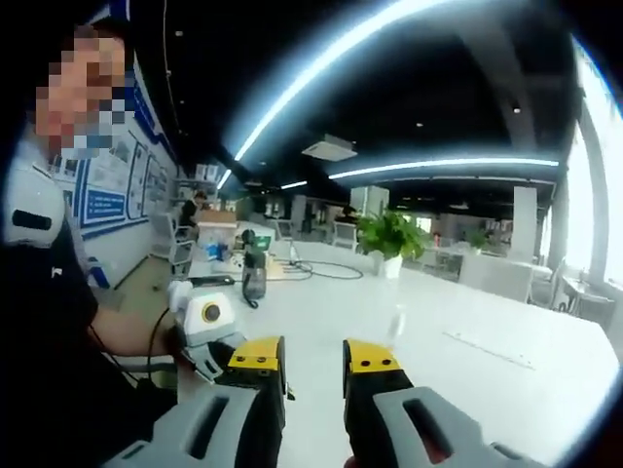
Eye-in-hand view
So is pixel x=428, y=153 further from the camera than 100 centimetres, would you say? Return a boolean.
True
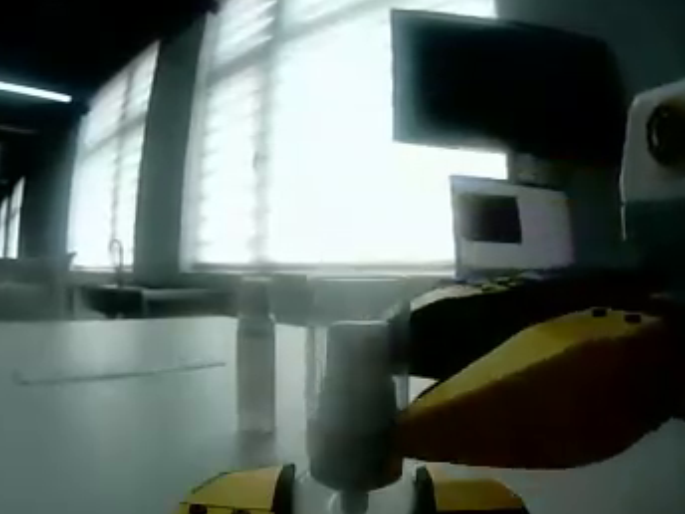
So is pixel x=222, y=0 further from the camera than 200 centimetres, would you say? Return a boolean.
True
